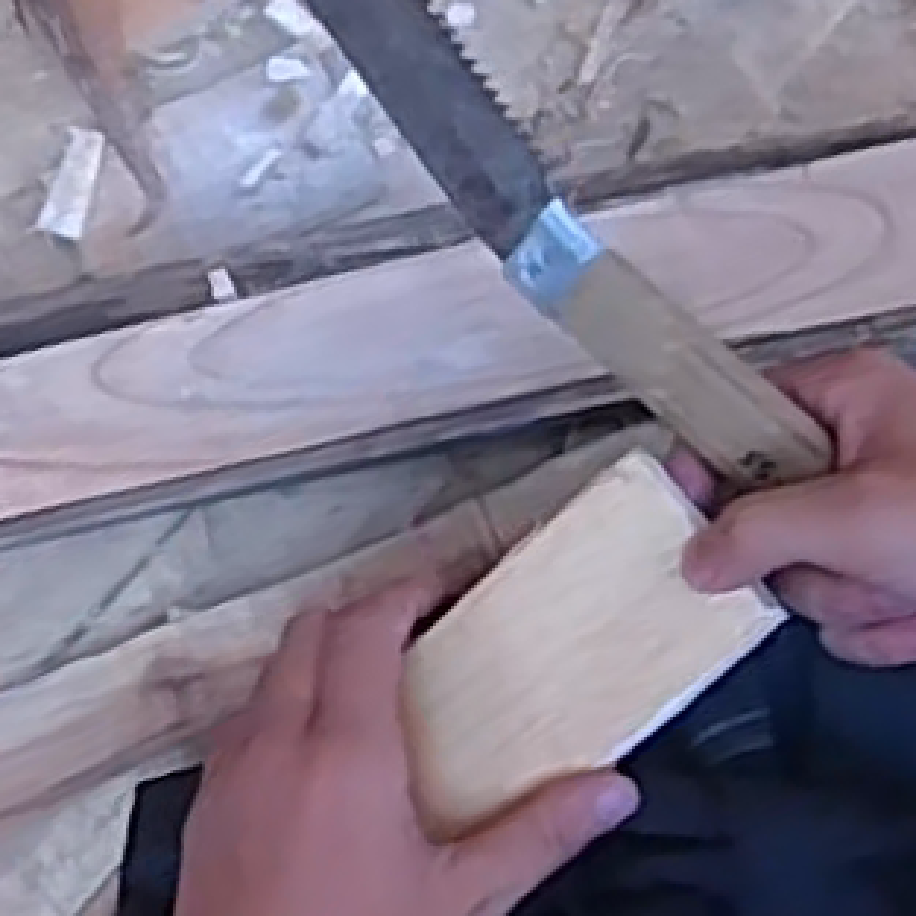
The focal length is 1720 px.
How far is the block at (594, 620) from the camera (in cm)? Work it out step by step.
Edge pixels: (411, 771), (704, 522)
Physical size ~ 10.4 cm
Size in the image = sqrt((704 - 411)**2 + (771 - 522)**2) = 385 px
Depth = focal length * physical size / size in the image = 1720 * 10.4 / 385 = 46.5 cm
